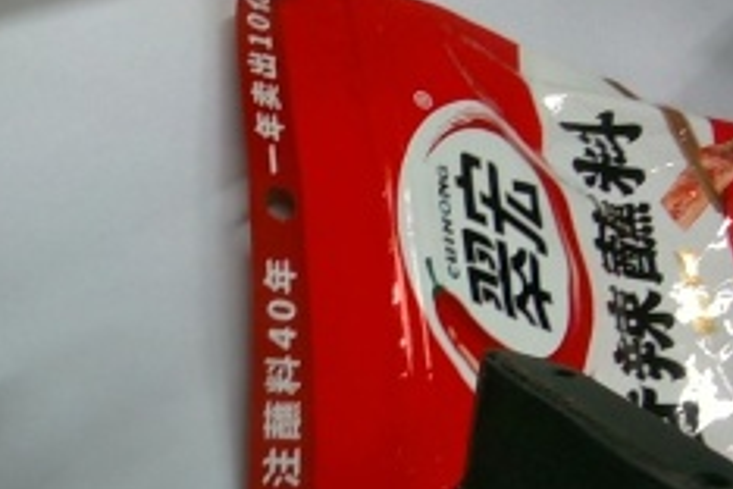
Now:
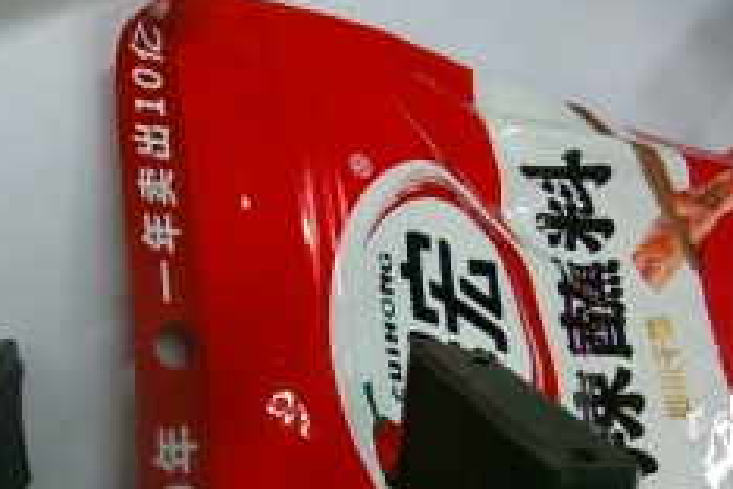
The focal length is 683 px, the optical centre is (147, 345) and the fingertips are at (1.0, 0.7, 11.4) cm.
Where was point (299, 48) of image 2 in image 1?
[375, 11]
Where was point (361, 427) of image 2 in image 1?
[423, 289]
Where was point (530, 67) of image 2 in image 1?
[573, 49]
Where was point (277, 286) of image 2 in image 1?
[356, 175]
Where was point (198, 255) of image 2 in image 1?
[297, 147]
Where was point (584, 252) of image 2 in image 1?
[617, 194]
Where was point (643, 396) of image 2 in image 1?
[672, 315]
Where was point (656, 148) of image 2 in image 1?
[682, 112]
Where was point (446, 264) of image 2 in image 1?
[494, 181]
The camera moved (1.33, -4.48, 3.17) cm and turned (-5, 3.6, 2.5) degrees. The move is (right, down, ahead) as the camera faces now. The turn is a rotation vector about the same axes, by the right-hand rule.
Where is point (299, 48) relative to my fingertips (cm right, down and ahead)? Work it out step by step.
In image 1: (375, 11)
Lens distortion: small
Without the rotation = (375, 11) rotated by (5, -3.6, -2.5) degrees = (322, -68)
Disparity in y = -68 - 48 = -116 px
Pixels from centre = -68 - 345 = -413 px
Depth = (focal length · move down - pixels from centre · move ahead) / disparity = (683 · (-4.48) - (-413) · 3.17) / (-116) = (-3059.84 - (-1309.21)) / (-116) = -1750.63 / (-116) = 15.1 cm
Right of the camera = (x - centre x) · depth / focal length = (299 - 147) · 15.1 / 683 = 3.4 cm
Down from the camera = (y - centre y) · depth / focal length = (48 - 345) · 15.1 / 683 = -6.6 cm
From the fingertips = (right, down, depth) - fingertips = (3.4, -6.6, 15.1) - (1.0, 0.7, 11.4) = (2.4, -7.3, 3.7) cm
If I closed now, would that point be between the fingertips? no
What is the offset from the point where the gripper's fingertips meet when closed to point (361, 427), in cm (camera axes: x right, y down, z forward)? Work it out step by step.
In image 1: (423, 289)
Lens distortion: small
Without the rotation = (423, 289) rotated by (5, -3.6, -2.5) degrees = (373, 219)
Disparity in y = 219 - 427 = -208 px
Pixels from centre = 219 - 345 = -126 px
Depth = (focal length · move down - pixels from centre · move ahead) / disparity = (683 · (-4.48) - (-126) · 3.17) / (-208) = (-3059.84 - (-399.42)) / (-208) = -2660.42 / (-208) = 12.8 cm
Right of the camera = (x - centre x) · depth / focal length = (361 - 147) · 12.8 / 683 = 4.0 cm
Down from the camera = (y - centre y) · depth / focal length = (427 - 345) · 12.8 / 683 = 1.5 cm
From the fingertips = (right, down, depth) - fingertips = (4.0, 1.5, 12.8) - (1.0, 0.7, 11.4) = (3.0, 0.8, 1.4) cm
If I closed now, would that point be between the fingertips? maybe
